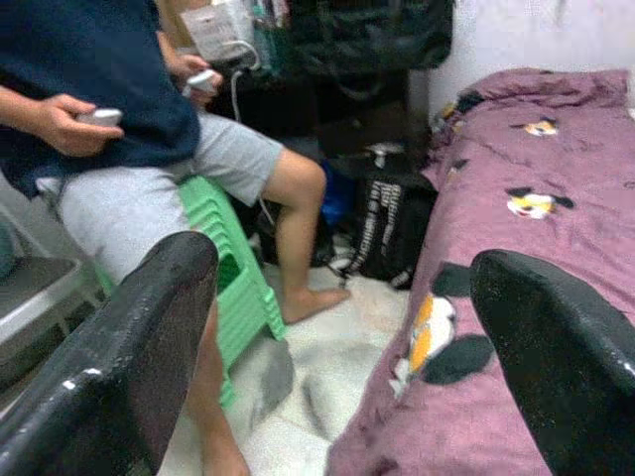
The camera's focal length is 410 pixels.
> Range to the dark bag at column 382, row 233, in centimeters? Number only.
126.8
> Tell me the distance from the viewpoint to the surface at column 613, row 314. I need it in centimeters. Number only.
6.7
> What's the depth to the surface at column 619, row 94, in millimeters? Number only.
1184
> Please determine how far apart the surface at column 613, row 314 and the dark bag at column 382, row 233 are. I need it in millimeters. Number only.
1211
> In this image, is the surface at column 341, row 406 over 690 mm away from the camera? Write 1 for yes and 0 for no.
1
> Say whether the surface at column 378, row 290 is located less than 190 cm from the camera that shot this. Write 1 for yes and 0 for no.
1
